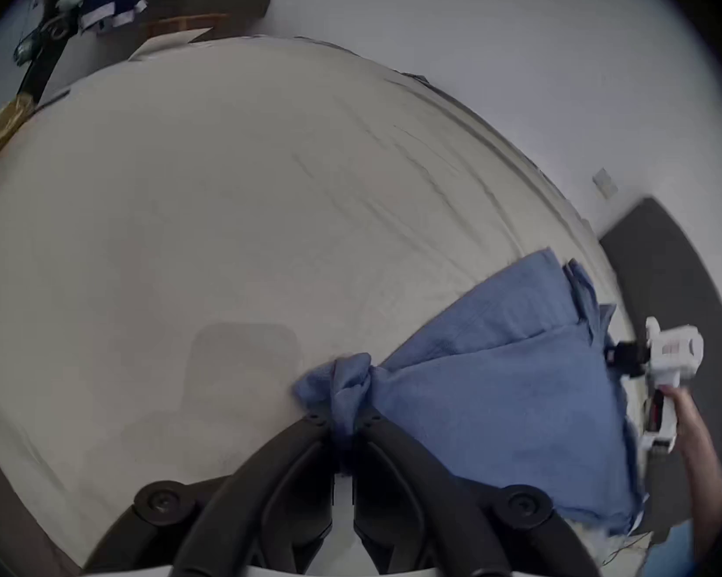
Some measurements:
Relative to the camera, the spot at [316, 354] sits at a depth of 11.5 centimetres.
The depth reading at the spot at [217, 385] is 9.1 centimetres.
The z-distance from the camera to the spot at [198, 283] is 10.7 centimetres.
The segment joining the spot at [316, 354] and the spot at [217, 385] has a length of 4.9 centimetres.
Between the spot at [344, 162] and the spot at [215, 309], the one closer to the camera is the spot at [215, 309].
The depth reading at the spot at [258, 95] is 23.2 centimetres.
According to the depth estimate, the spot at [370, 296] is 14.4 centimetres from the camera.
